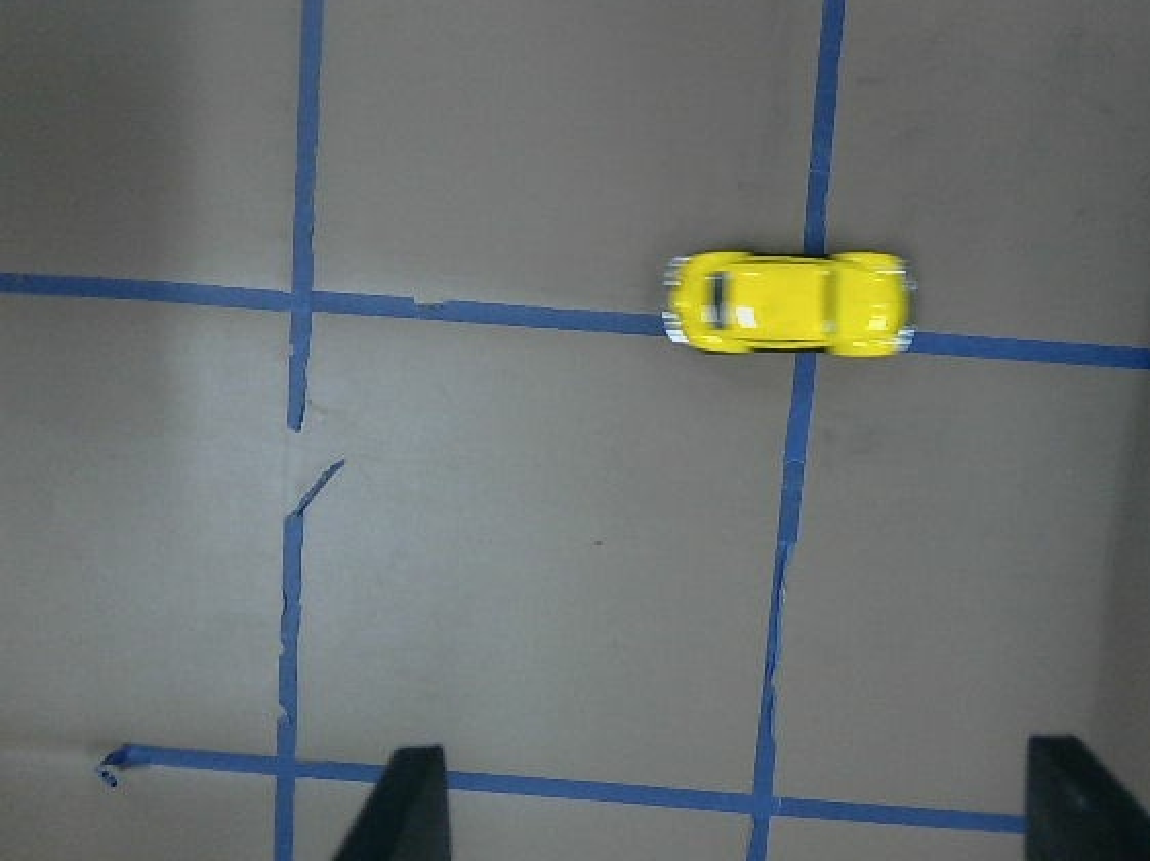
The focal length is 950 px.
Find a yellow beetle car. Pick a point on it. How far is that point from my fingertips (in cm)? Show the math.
Where the fingertips would meet: pixel (732, 768), depth ≈ 16.0 cm
Yellow beetle car: pixel (734, 300), depth ≈ 43.6 cm
Ahead = object depth − fingertip depth = 43.6 − 16.0 = 27.6 cm
Right of the fingertips ≈ 2.0 cm
Down from the fingertips ≈ -11.1 cm
Distance = √(ahead² + right² + down²) = √(27.6² + 2.0² + (-11.1)²) = 29.8 cm
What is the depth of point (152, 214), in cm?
45.6
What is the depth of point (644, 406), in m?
0.463
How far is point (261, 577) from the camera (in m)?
0.477
